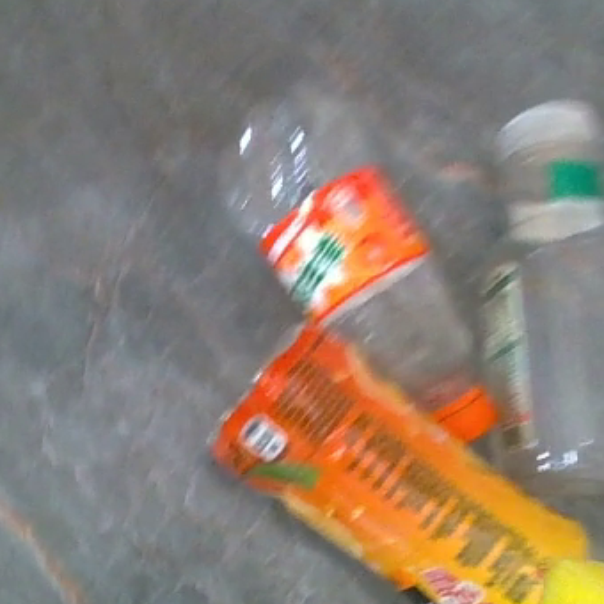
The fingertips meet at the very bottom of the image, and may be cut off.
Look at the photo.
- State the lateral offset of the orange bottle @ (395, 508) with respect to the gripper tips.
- right by 5.6 cm
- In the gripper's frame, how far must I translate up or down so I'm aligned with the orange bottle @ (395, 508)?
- down by 8.0 cm
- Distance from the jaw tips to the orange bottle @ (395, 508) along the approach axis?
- about 11.2 cm
